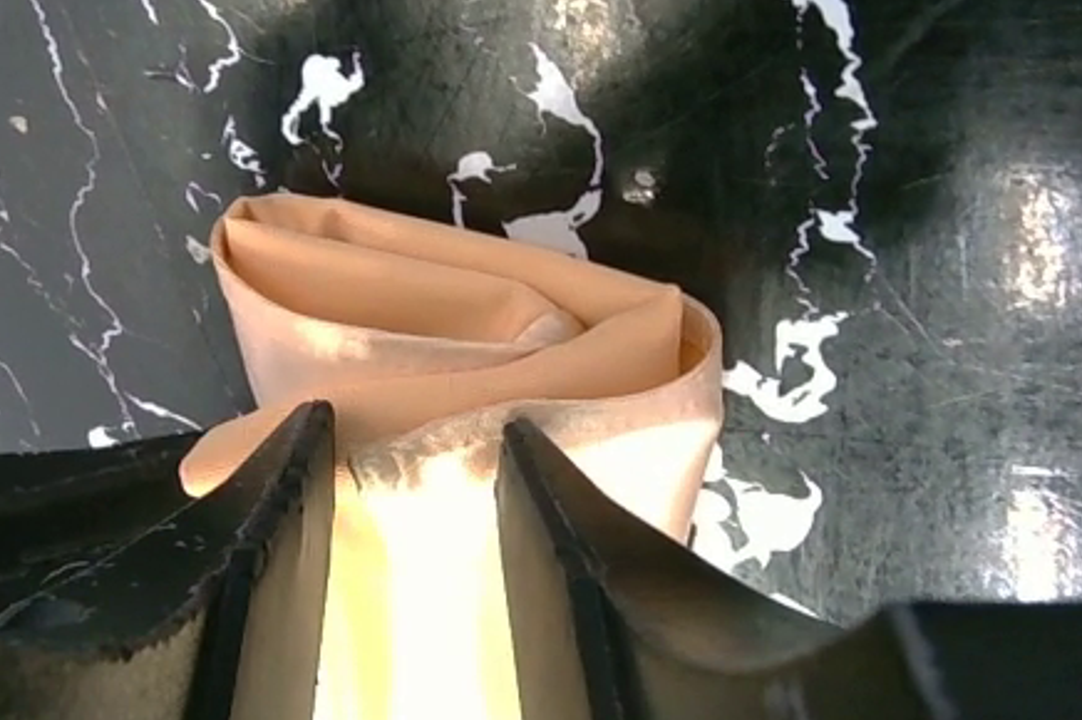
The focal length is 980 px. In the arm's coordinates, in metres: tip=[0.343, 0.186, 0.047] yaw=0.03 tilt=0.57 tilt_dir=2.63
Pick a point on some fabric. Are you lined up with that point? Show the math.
Fabric: at (438, 333)
Where the gripper would land: (405, 435)
Offset right in the picture ≈ -0.003 m
Offset up in the picture ≈ 0.007 m
Picture right, in the arm's axes = (cos(yaw), sin(yaw)) = (cos(0.03), sin(0.03)) = (1.000, 0.030)
Picture up, in the arm's axes = (-sin(yaw), cos(yaw)) = (-0.030, 1.000)
Move = offset right × picture right + offset up × picture up = -0.003 × (1.000, 0.030) + 0.007 × (-0.030, 1.000) = (-0.003, 0.007) m
Goal = tip + move = (0.343, 0.186) + (-0.003, 0.007) = (0.340, 0.193) m
Length of the move = √((-0.003)² + 0.007²) = 0.008 m
Lined up (within 0.02 m)? 0.008 < 0.02, so yes
